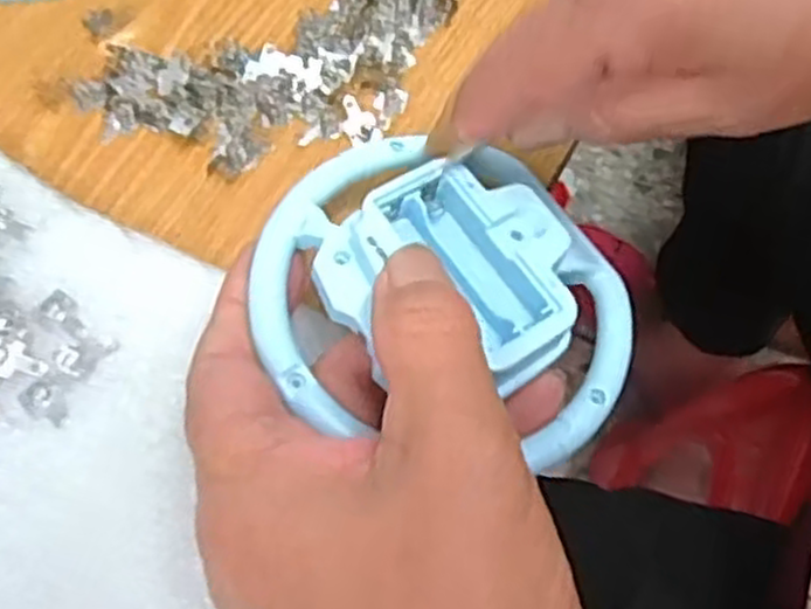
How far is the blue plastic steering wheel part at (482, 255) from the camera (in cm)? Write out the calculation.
Edge pixels: (246, 299), (631, 301)
Physical span ≈ 10.3 cm
Apparent span = √((631 − 246)² + (301 − 299)²) = 385 px
Focal length ≈ 900 px
Distance from the camera = focal length × physical span / apparent span = 900 × 10.3 / 385 = 24.1 cm
